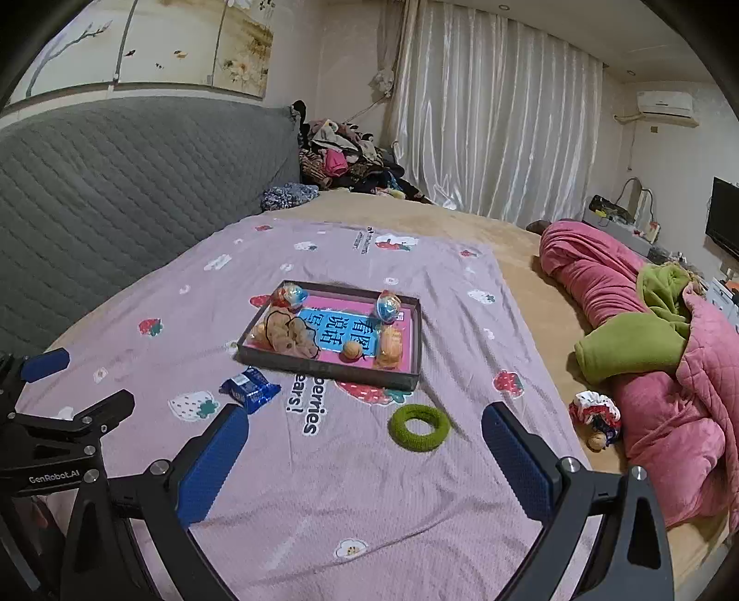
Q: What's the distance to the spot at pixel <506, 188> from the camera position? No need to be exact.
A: approximately 2.3 m
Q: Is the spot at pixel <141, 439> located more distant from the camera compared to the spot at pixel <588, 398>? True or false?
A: false
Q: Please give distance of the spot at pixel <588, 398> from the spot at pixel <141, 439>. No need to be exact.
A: approximately 0.7 m
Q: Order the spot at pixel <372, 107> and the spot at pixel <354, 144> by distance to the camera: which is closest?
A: the spot at pixel <354, 144>
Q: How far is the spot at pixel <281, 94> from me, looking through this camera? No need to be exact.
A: approximately 1.5 m
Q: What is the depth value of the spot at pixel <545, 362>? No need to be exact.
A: approximately 0.5 m
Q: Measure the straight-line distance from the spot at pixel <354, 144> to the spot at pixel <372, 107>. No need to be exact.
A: approximately 0.8 m
